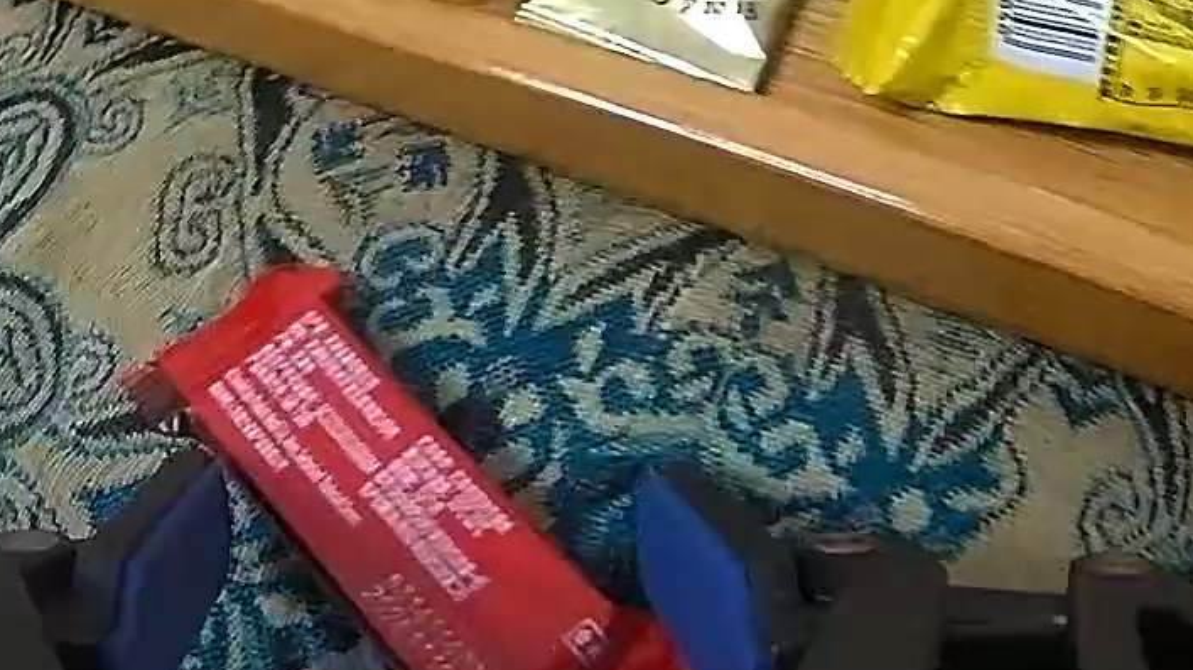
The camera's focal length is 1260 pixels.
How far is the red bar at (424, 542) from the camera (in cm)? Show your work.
Real size ≈ 2.4 cm
Opposite edges: (353, 607), (493, 480)
Size in pixels = √((493 − 353)² + (607 − 480)²) = 189 px
Depth = focal length × real size / size in pixels = 1260 × 2.4 / 189 = 16.0 cm
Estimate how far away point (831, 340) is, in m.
0.18
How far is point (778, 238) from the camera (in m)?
0.18
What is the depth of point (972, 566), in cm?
15.4
